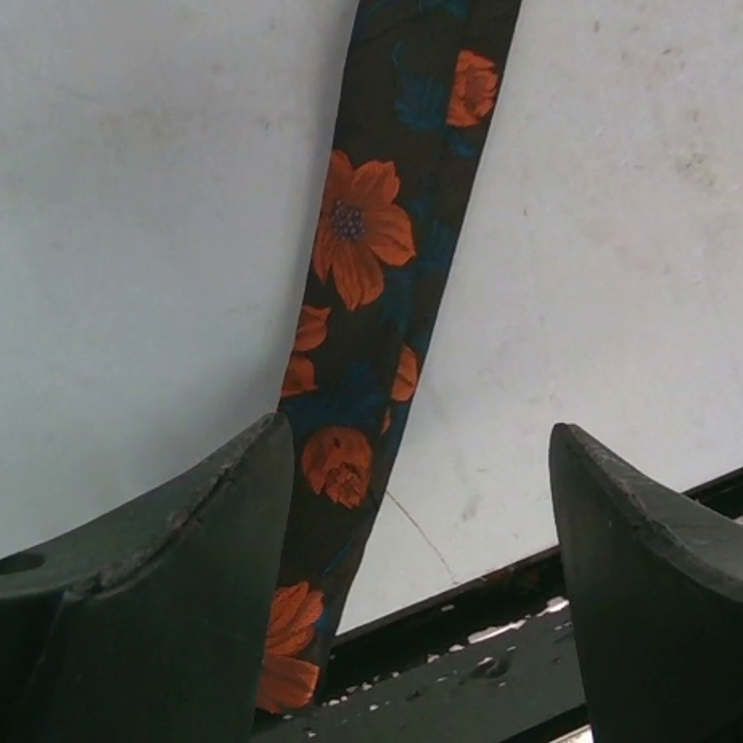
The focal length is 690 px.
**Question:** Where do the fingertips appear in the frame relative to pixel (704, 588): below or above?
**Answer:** Above

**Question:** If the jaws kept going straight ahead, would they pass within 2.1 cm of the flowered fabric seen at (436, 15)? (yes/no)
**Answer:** No

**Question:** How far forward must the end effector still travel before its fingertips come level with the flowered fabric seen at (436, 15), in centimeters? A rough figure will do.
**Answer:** 13

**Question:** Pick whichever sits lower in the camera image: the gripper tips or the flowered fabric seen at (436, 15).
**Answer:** The gripper tips

